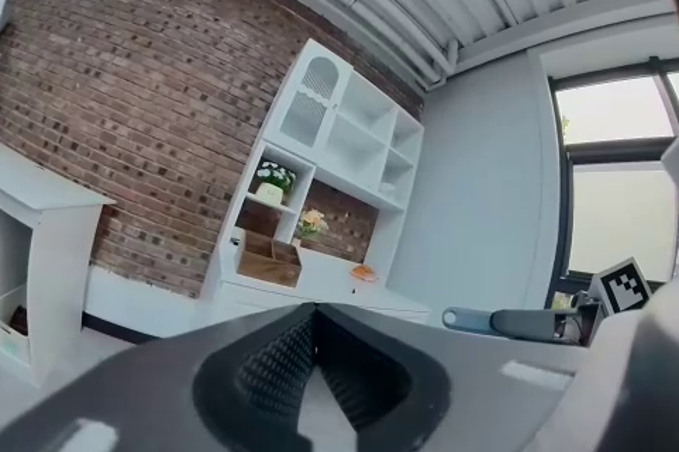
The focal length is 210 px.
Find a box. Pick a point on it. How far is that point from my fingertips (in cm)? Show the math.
Where the fingertips would meet: pixel (328, 297), depth ~ 11.0 cm
Box: pixel (273, 262), depth ~ 61.4 cm
Ahead = object depth - fingertip depth = 61.4 - 11.0 = 50.4 cm
Right of the fingertips ~ -12.7 cm
Down from the fingertips ~ 13.4 cm
Distance = sqrt(ahead**2 + right**2 + down**2) = sqrt(50.4**2 + (-12.7)**2 + 13.4**2) = 53.7 cm
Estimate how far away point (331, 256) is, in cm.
135.3
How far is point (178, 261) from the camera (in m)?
1.019
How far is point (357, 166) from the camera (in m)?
1.424
